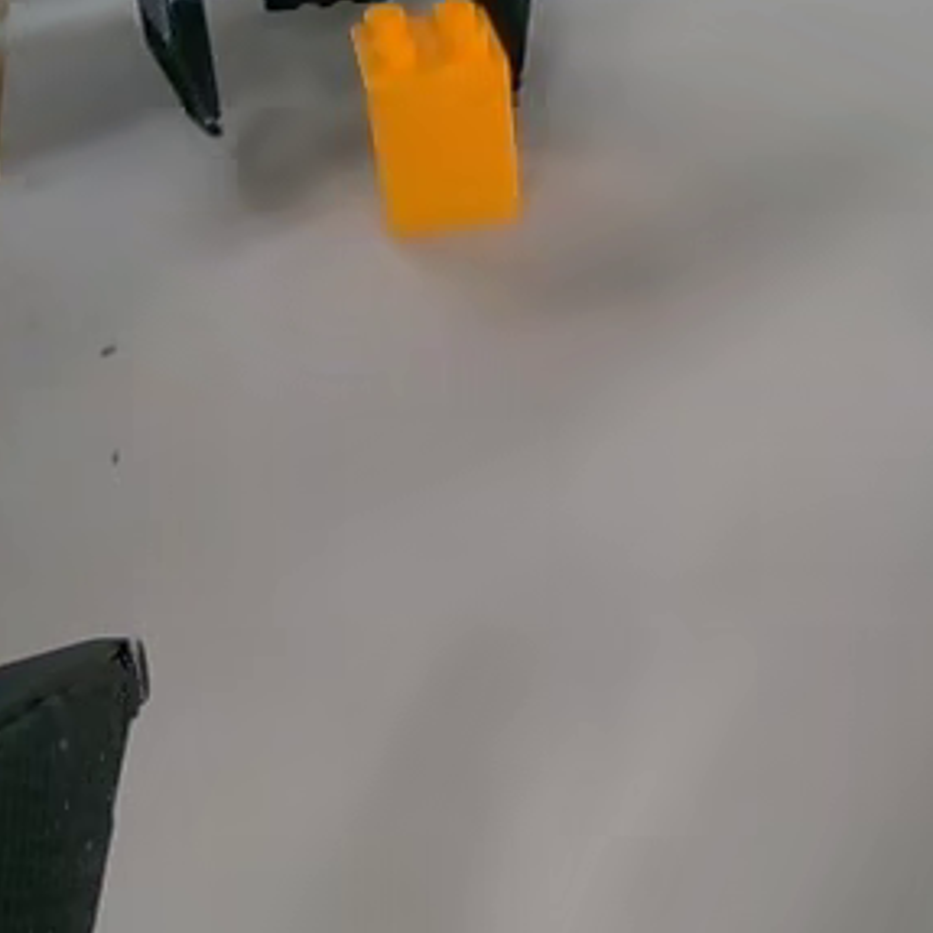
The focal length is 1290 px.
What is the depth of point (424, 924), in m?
0.18
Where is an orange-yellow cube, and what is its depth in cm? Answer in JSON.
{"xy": [437, 79], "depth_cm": 26.4}
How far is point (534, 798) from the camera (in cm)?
19.1
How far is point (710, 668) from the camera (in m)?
0.20
